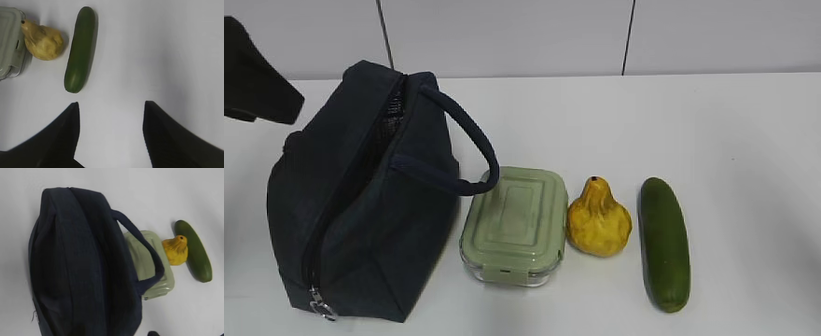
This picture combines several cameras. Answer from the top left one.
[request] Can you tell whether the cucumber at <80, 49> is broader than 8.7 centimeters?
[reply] No
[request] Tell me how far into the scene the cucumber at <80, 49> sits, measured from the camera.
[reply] 32.7 centimeters, roughly.
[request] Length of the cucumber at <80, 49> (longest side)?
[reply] close to 17.7 centimeters
